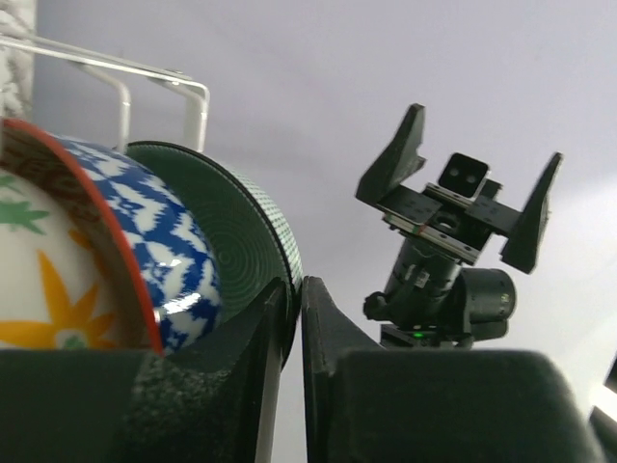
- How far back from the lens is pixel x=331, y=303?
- around 11.1 cm
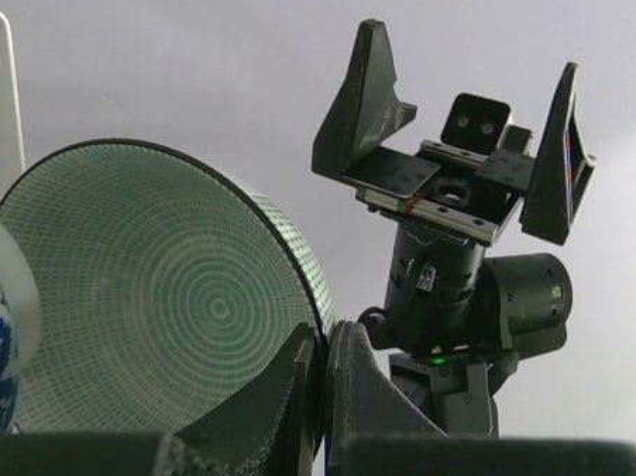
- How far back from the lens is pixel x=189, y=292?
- around 17.5 cm
